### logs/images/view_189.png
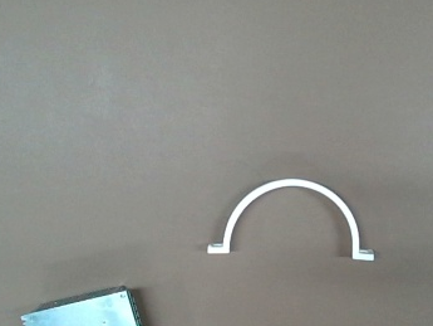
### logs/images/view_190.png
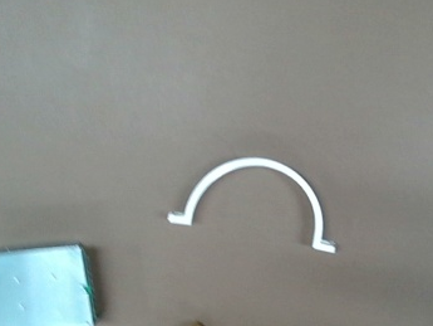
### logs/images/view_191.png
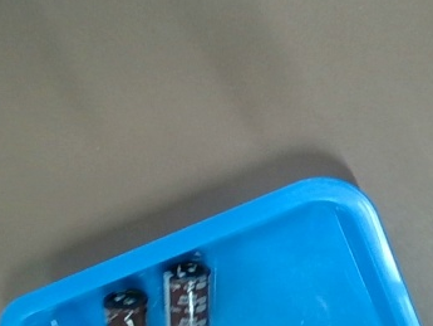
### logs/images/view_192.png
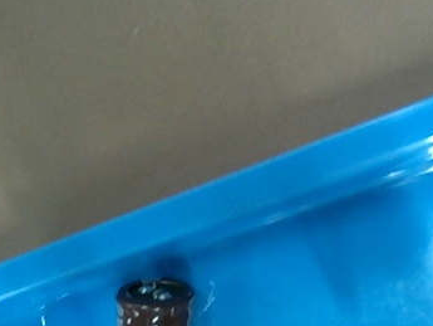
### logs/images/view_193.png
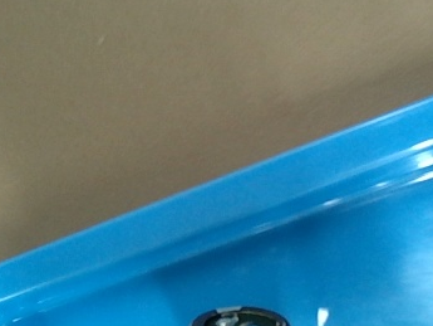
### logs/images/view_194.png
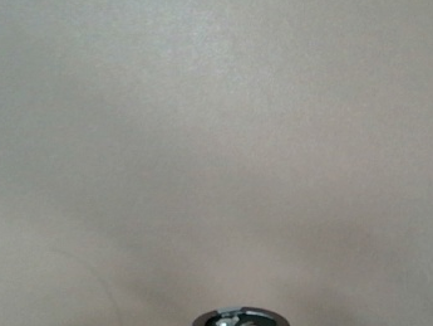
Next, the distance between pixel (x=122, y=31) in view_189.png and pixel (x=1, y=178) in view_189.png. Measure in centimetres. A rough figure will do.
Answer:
23cm
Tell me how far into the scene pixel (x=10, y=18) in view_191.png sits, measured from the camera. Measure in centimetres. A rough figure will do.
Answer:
31cm
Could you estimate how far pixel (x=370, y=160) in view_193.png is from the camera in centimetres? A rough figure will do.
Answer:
14cm
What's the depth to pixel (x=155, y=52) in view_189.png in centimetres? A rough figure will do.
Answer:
59cm
